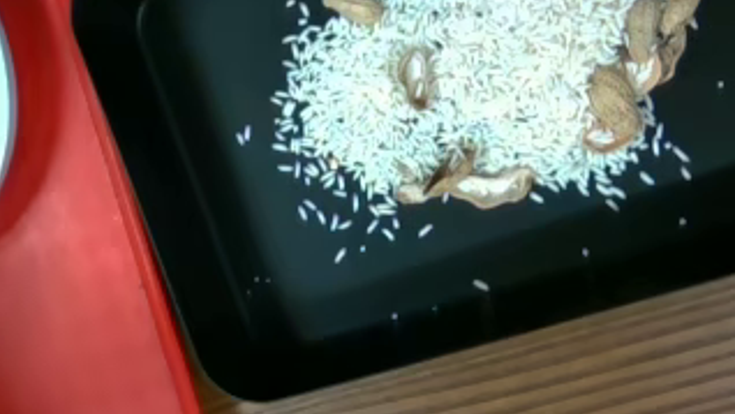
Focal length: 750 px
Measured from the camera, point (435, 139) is 0.303 m away.
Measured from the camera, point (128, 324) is 0.337 m away.
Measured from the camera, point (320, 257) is 0.319 m away.
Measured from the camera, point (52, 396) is 0.348 m away.
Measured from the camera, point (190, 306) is 0.300 m away.
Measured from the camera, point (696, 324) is 0.304 m away.
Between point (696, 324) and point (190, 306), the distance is 0.199 m.
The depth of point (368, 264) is 0.317 m.
